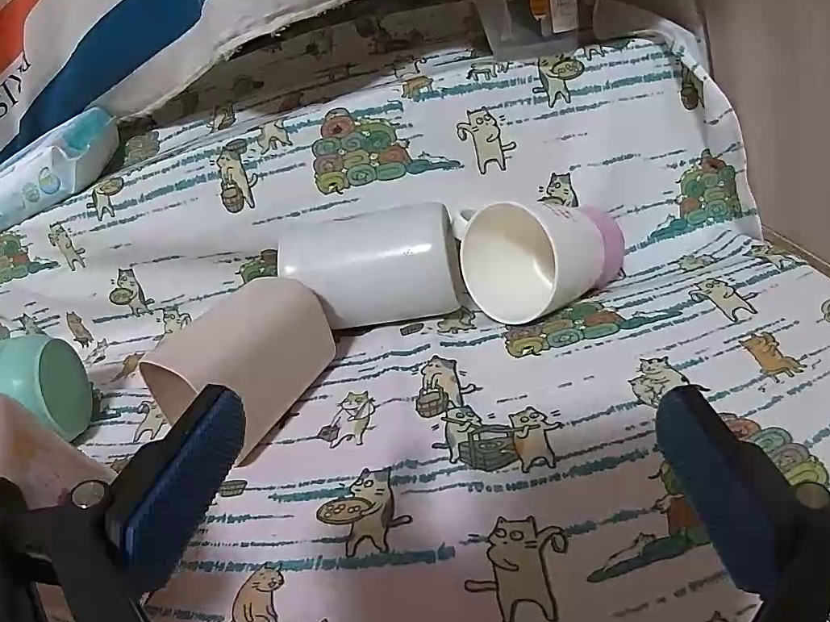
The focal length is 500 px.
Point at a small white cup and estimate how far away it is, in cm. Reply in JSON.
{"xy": [381, 266], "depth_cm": 30.7}
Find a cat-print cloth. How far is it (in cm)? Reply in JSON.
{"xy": [462, 547], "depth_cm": 17.1}
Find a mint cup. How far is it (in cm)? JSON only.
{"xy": [41, 372], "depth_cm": 23.9}
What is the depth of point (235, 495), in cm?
21.4
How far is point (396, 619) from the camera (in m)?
0.143
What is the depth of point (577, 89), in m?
0.373
